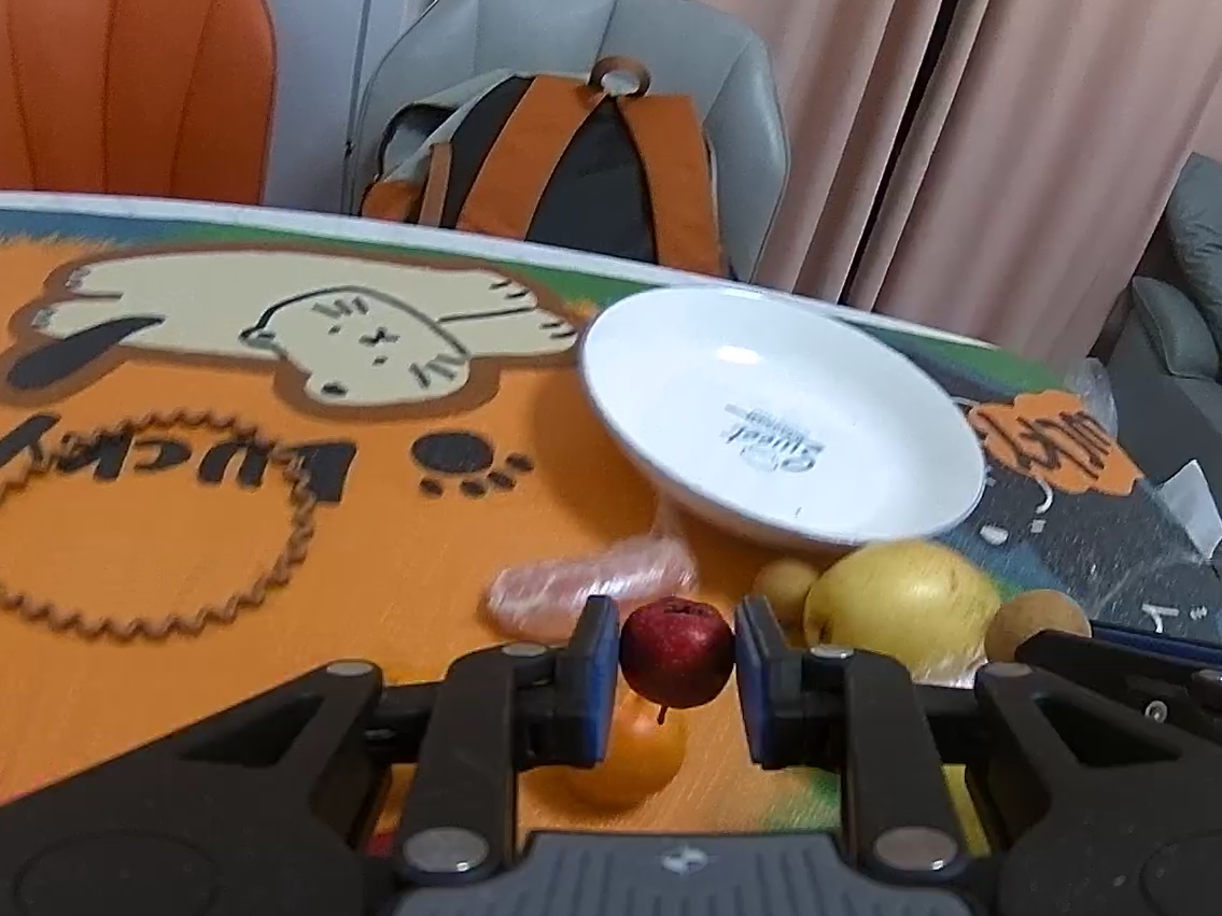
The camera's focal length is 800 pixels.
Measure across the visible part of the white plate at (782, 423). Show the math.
True size ≈ 19.7 cm
Opposite edges: (590, 328), (964, 515)
Size in the image = √((964 - 590)² + (515 - 328)²) = 418 px
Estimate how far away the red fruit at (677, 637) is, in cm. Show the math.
True size ≈ 2.0 cm
Opposite edges: (677, 597), (677, 707)
Size in the image = 707 - 597 = 110 px
Depth = focal length × true size / size in the image = 800 × 2.0 / 110 = 14.5 cm
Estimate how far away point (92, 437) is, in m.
0.28
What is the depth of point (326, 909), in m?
0.05
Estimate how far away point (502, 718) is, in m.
0.08
